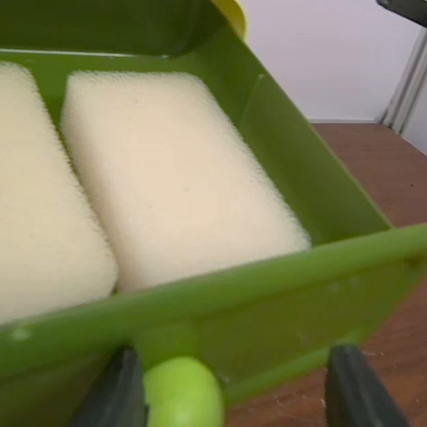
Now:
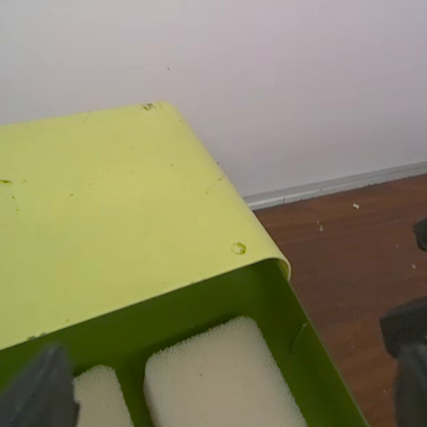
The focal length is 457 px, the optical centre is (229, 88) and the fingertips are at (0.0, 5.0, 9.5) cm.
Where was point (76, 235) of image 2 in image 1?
out of view
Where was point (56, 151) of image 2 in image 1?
out of view
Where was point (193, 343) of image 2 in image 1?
[129, 76]
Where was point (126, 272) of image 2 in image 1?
out of view
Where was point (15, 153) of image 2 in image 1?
out of view
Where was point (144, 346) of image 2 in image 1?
[61, 59]
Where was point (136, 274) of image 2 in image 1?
out of view
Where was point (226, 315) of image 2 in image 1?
[169, 68]
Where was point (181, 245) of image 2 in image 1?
out of view
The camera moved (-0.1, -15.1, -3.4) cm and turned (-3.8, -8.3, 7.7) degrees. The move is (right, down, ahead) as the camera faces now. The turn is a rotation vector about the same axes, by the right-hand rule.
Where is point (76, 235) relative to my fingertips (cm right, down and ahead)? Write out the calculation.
In image 1: out of view, so can't triangulate
Depth: about 26.0 cm
Right of the camera: about -8.7 cm
Down from the camera: about 7.8 cm
From the fingertips = (right, down, depth) - fingertips = (-8.7, 7.8, 26.0) - (0.0, 5.0, 9.5) = (-8.7, 2.8, 16.5) cm
Would closing now pinch that exact spot? no
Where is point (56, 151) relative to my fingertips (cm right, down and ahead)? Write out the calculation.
In image 1: out of view, so can't triangulate
Depth: about 32.4 cm
Right of the camera: about -12.3 cm
Down from the camera: about 4.1 cm
From the fingertips = (right, down, depth) - fingertips = (-12.3, 4.1, 32.4) - (0.0, 5.0, 9.5) = (-12.3, -0.9, 22.9) cm
Would closing now pinch that exact spot? no
